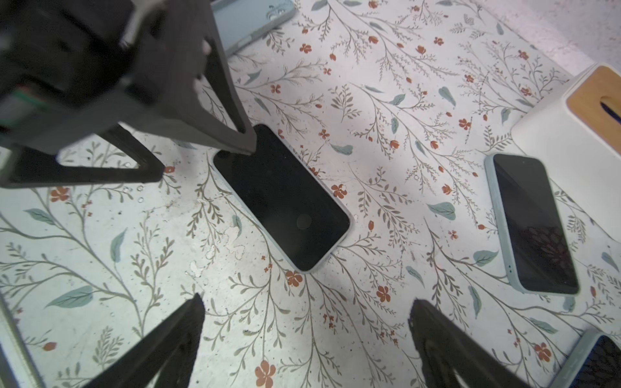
How far left or right of the fingertips is the phone case at (x=490, y=170)? Report lengths in inches. Return JSON. Count right as positive.
=> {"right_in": 8.6}
Is the phone case at (x=490, y=170) still farther away than 15in along the line the tool tip is pointing? Return JSON.
=> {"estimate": false}
